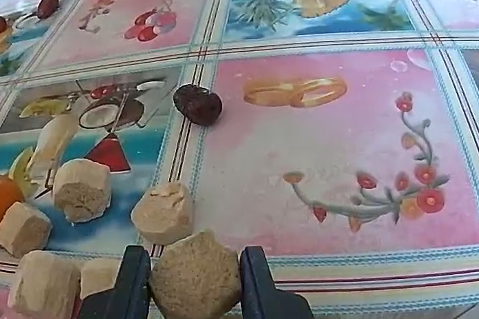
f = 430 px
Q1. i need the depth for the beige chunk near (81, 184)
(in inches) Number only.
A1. 6.9

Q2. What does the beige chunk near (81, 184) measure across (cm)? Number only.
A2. 2.5

